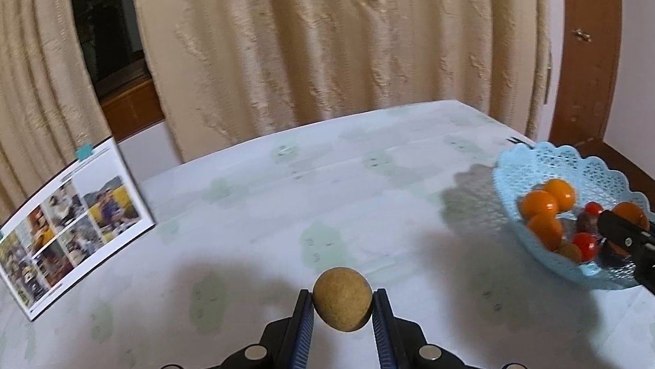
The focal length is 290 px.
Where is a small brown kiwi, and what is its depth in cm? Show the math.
Position in the image: (342, 298)
Edges: (340, 331), (343, 267)
Apparent span = sqrt((343 - 340)^2 + (331 - 267)^2) = 64 px
Physical span ≈ 2.6 cm
Distance = focal length * physical span / apparent span = 290 * 2.6 / 64 = 11.8 cm
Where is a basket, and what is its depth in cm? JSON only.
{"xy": [574, 164], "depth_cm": 26.5}
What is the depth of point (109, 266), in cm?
29.0
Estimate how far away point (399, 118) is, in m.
0.472
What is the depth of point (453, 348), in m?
0.184
